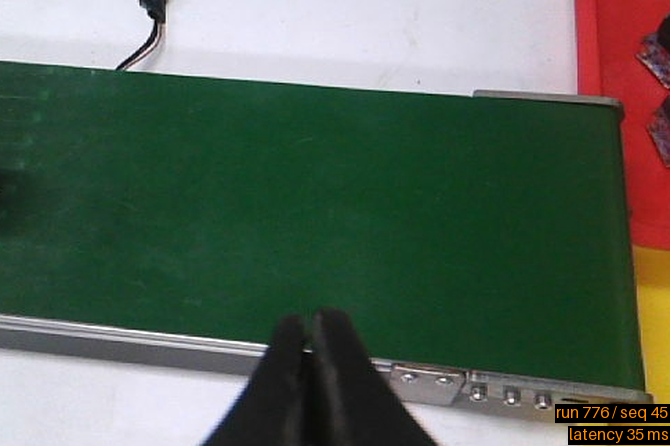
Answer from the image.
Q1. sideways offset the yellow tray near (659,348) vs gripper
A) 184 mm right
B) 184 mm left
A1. A) 184 mm right

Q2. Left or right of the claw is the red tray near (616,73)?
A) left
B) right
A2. B) right

